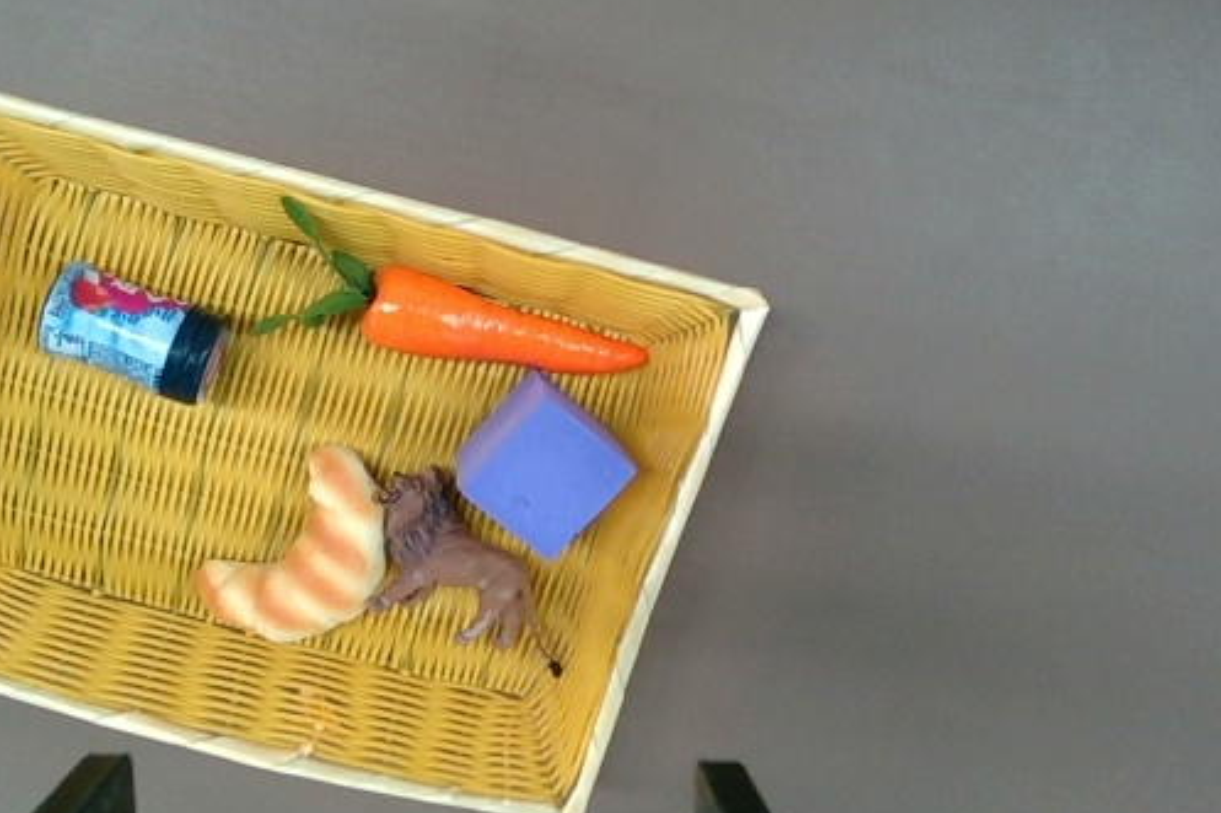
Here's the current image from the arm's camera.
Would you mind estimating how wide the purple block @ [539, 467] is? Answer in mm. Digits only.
70
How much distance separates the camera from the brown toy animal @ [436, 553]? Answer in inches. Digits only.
19.4
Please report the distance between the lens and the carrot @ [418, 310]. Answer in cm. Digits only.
45.6
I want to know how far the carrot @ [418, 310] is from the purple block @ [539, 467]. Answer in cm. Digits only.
9.5
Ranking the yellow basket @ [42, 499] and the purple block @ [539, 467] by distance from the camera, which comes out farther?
yellow basket
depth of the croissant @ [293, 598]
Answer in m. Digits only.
0.493
